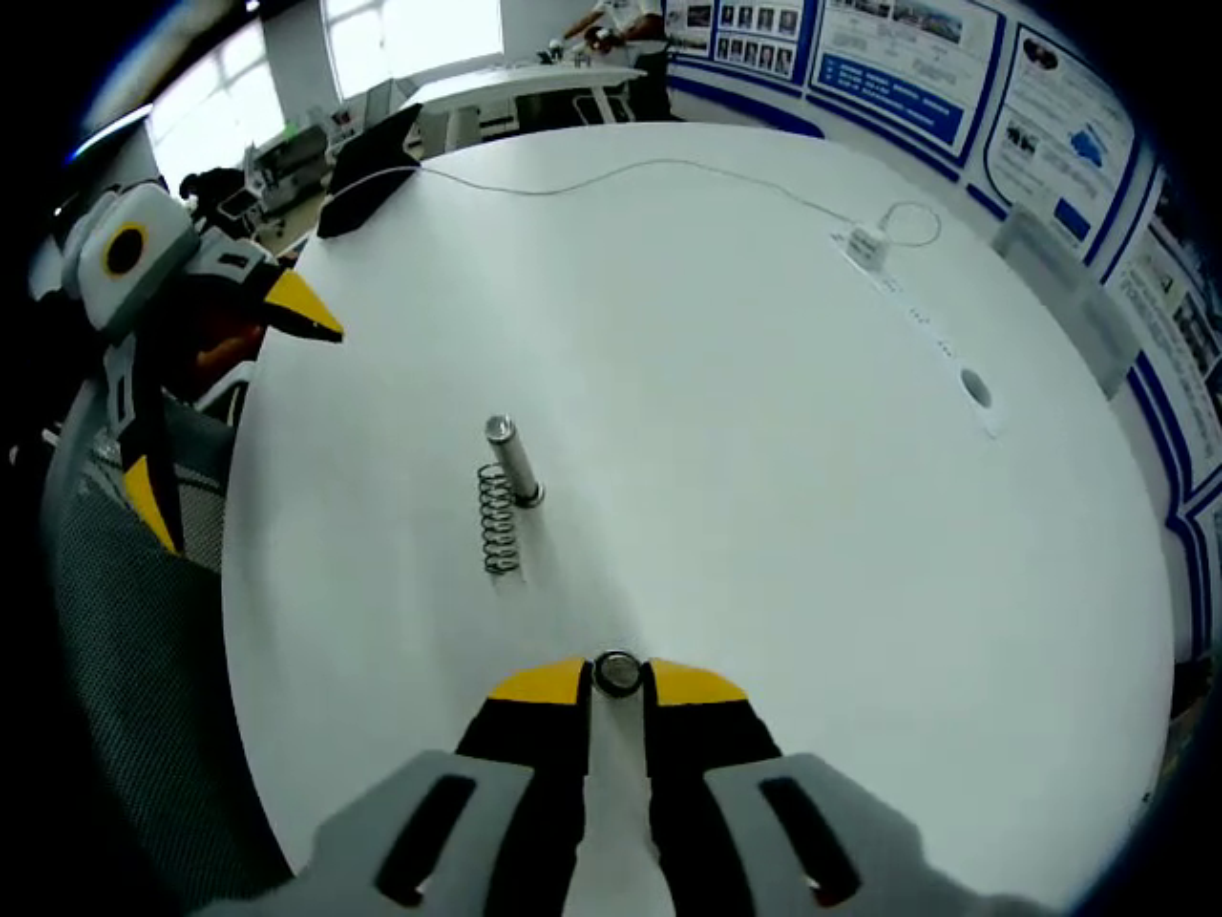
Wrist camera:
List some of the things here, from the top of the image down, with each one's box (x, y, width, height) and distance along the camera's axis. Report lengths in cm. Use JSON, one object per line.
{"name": "white power adapter", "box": [846, 224, 44, 47], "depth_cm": 28.2}
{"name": "metal spring", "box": [477, 464, 42, 111], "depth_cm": 17.9}

